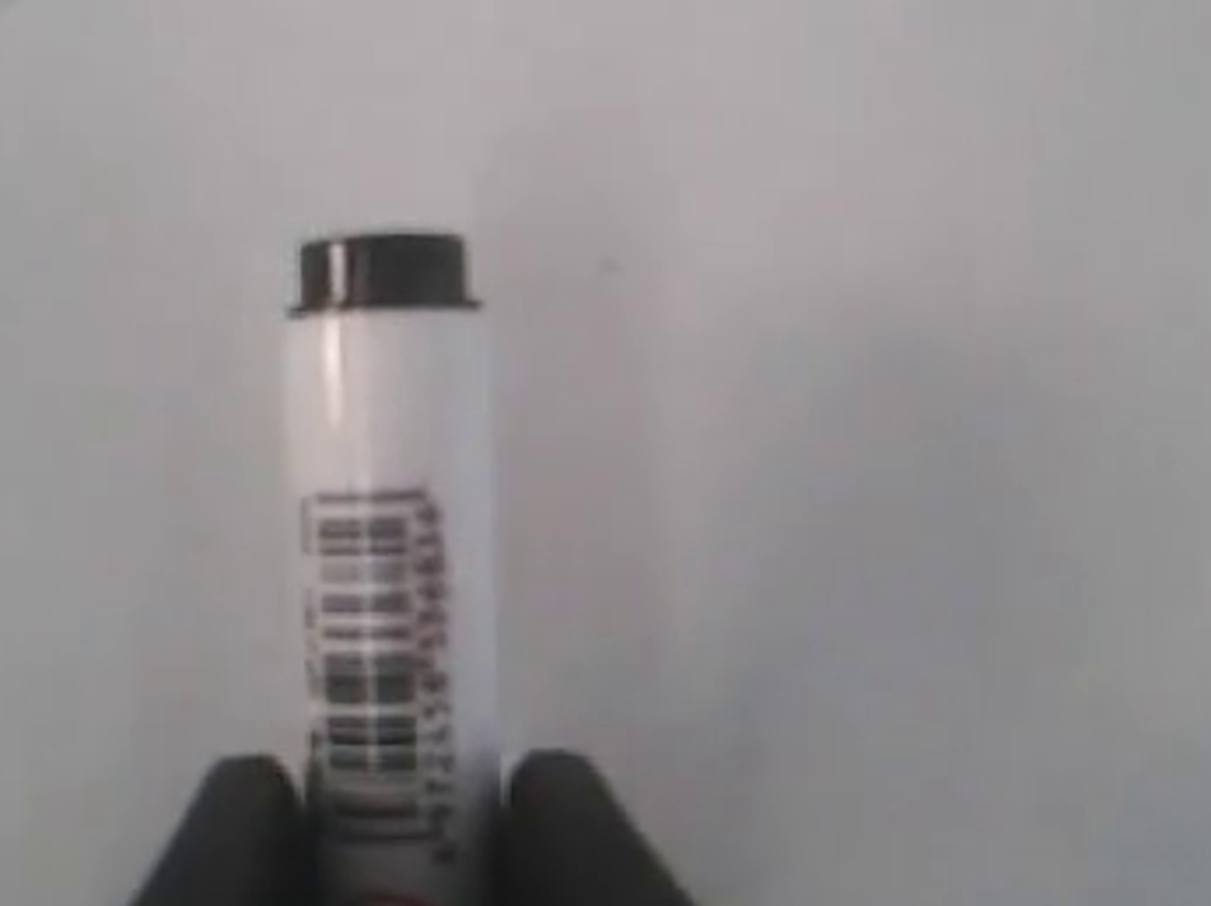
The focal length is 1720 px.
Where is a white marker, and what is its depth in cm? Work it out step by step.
Pixel: (386, 386)
Edge pixels: (317, 815), (496, 811)
Size in the image = √((496 − 317)² + (815 − 811)²) = 179 px
Physical size ≈ 1.2 cm
Distance = focal length × physical size ÷ size in the image = 1720 × 1.2 ÷ 179 = 11.5 cm
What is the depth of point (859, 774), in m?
0.140
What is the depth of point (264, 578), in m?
0.138
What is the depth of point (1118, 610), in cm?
13.8
